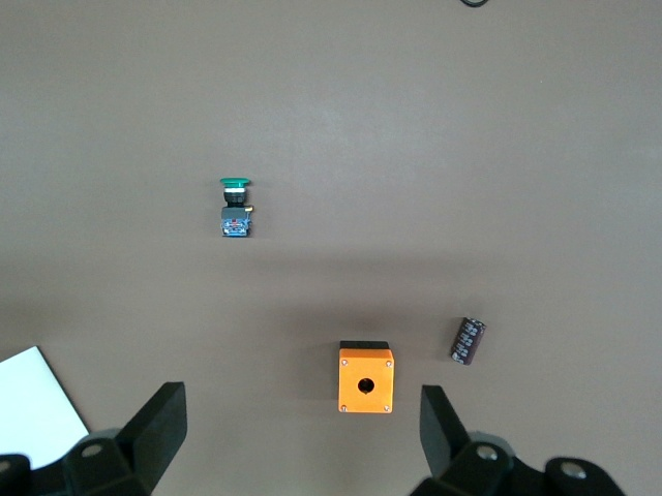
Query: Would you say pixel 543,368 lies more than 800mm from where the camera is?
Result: no
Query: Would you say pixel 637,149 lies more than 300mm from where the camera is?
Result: yes
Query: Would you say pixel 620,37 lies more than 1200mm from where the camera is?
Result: no
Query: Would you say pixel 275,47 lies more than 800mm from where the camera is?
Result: no
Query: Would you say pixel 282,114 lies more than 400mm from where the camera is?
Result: yes
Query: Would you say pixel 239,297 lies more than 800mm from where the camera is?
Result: no
